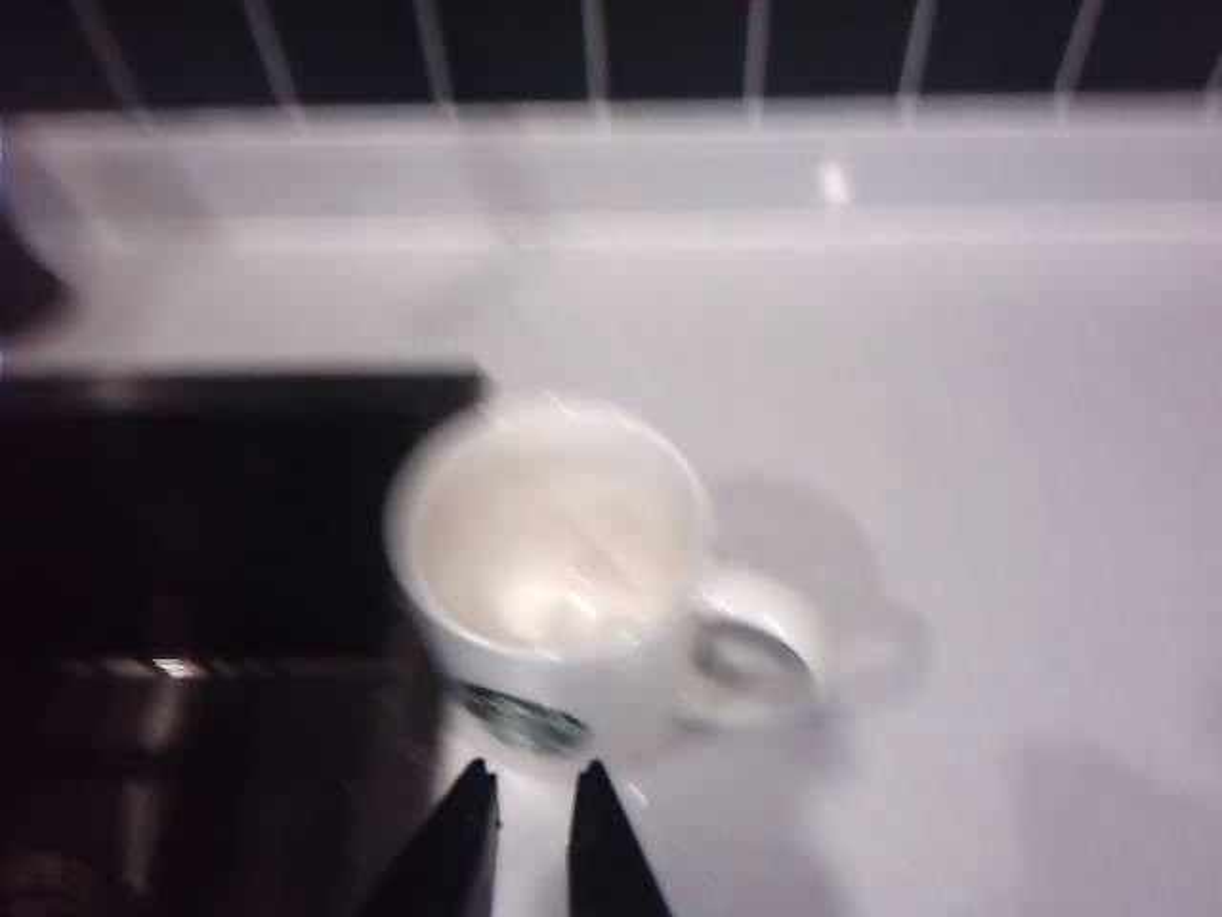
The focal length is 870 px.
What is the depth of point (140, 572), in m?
0.464
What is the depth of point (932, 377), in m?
0.401
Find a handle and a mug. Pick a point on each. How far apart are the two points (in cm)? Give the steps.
Handle: at (757, 625), depth ~ 23.8 cm
Mug: at (587, 625), depth ~ 25.0 cm
Difference across the image ~ 4.7 cm
Depth difference = 25.0 - 23.8 = 1.2 cm
Total distance = sqrt(difference across the image**2 + depth difference**2) = sqrt(4.7**2 + 1.2**2) = 4.9 cm
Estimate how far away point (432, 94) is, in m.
0.433
